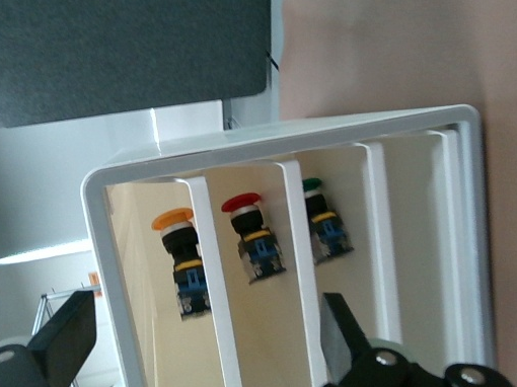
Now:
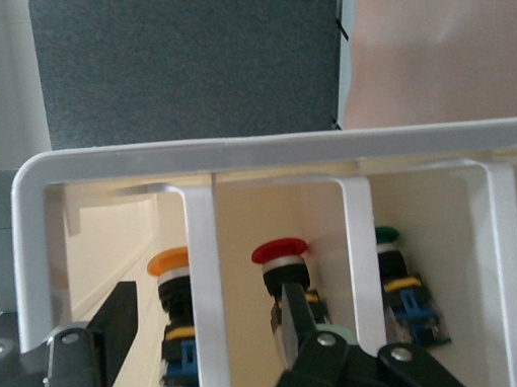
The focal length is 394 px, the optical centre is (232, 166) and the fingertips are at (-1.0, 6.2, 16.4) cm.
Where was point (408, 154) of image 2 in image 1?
[320, 146]
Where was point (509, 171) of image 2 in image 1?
[380, 148]
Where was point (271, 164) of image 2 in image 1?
[239, 159]
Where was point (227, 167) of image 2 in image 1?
[213, 164]
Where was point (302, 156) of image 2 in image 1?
[258, 154]
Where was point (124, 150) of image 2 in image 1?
[149, 160]
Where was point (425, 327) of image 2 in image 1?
[338, 242]
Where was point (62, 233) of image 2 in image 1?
[109, 215]
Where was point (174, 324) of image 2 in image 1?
[179, 261]
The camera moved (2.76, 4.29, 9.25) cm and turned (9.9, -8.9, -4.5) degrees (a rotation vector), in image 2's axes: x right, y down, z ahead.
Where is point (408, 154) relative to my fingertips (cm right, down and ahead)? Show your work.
Match in image 1: (320, 146)
Lens distortion: small
Corrected for the turn = (320, 146) rotated by (-9.9, 8.9, 4.5) degrees = (387, 225)
Disparity in y = 225 - 154 = 71 px
Pixels from centre = 225 - 166 = 59 px
Depth = (focal length * move down - pixels from centre * move ahead) / disparity = (394 * 4.29 - 59 * 9.25) / 71 = (1690.26 - 545.75) / 71 = 1144.51 / 71 = 16.1 cm
Right of the camera = (x - centre x) * depth / focal length = (408 - 232) * 16.1 / 394 = 7.2 cm
Down from the camera = (y - centre y) * depth / focal length = (154 - 166) * 16.1 / 394 = -0.5 cm
Offset = (right, down, depth) - fingertips = (7.2, -0.5, 16.1) - (-1.0, 6.2, 16.4) = (8.2, -6.7, -0.3) cm
Between the fingers? no
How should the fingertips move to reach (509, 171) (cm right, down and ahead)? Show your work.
Match in image 1: (380, 148)
Lens distortion: small
Corrected for the turn = (380, 148) rotated by (-9.9, 8.9, 4.5) degrees = (455, 233)
Disparity in y = 233 - 171 = 62 px
Pixels from centre = 233 - 166 = 67 px
Depth = (focal length * move down - pixels from centre * move ahead) / disparity = (394 * 4.29 - 67 * 9.25) / 62 = (1690.26 - 619.75) / 62 = 1070.51 / 62 = 17.3 cm
Right of the camera = (x - centre x) * depth / focal length = (509 - 232) * 17.3 / 394 = 12.2 cm
Down from the camera = (y - centre y) * depth / focal length = (171 - 166) * 17.3 / 394 = 0.2 cm
Offset = (right, down, depth) - fingertips = (12.2, 0.2, 17.3) - (-1.0, 6.2, 16.4) = (13.2, -6.0, 0.9) cm
Between the fingers? no
